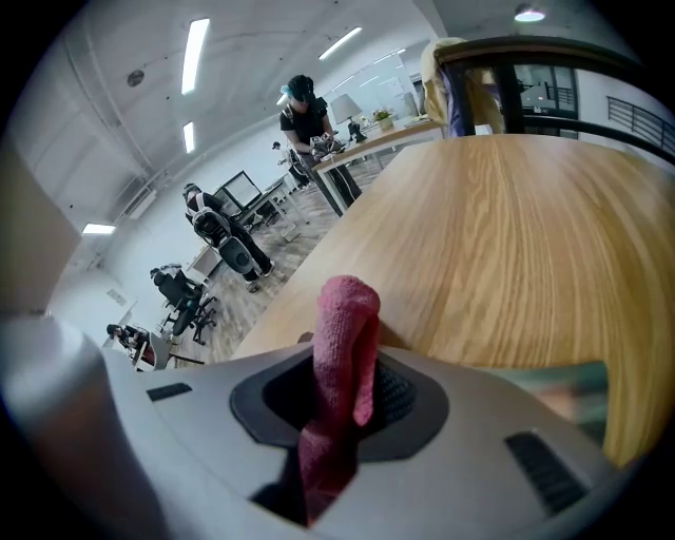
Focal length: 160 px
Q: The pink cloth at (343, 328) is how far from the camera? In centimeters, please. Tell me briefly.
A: 7 centimeters.
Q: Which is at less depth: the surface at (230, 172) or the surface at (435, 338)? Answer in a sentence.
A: The surface at (435, 338) is the nearer one.
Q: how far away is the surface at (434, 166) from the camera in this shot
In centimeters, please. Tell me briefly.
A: 25 centimeters or so.
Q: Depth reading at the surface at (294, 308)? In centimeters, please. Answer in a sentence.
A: The camera is 18 centimeters from the surface at (294, 308).
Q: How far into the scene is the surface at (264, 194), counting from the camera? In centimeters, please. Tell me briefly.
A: Roughly 203 centimeters.
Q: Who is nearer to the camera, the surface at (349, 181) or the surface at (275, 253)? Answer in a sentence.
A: I'd say the surface at (349, 181).
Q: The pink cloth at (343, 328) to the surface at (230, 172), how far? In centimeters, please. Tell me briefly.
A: approx 549 centimeters
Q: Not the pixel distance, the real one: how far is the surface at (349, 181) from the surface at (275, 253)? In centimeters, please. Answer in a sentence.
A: My estimate is 154 centimeters.
